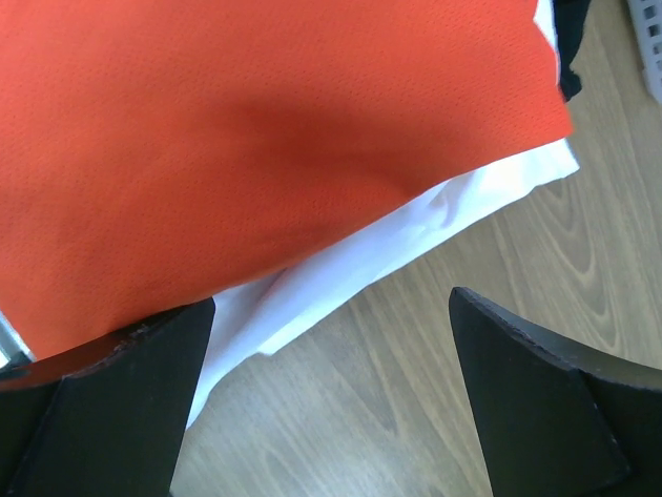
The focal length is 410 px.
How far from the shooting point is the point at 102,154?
109 millimetres

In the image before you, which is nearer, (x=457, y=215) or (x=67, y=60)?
(x=67, y=60)

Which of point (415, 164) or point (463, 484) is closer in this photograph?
point (415, 164)

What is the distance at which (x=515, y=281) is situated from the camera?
0.264 meters

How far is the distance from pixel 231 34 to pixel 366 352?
0.191 meters

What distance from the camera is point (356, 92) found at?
0.111 m

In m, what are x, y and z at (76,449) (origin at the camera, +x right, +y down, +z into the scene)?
(-0.045, 0.035, 0.072)

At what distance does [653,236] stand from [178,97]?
321 mm

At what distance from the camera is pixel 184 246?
11.5 cm

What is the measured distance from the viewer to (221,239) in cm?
11.6

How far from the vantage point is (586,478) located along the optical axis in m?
0.073

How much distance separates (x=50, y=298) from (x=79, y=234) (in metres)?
0.021

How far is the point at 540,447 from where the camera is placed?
86mm

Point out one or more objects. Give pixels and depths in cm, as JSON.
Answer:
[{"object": "orange shirt", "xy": [259, 133], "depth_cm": 11.4}, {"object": "white shirt", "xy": [415, 228], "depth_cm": 17.5}]

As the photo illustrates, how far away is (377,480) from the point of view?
0.263 m

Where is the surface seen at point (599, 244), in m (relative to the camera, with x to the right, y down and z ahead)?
(0.181, -0.003, 0.274)

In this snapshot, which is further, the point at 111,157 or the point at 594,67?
the point at 594,67

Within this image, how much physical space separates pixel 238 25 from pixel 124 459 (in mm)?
107
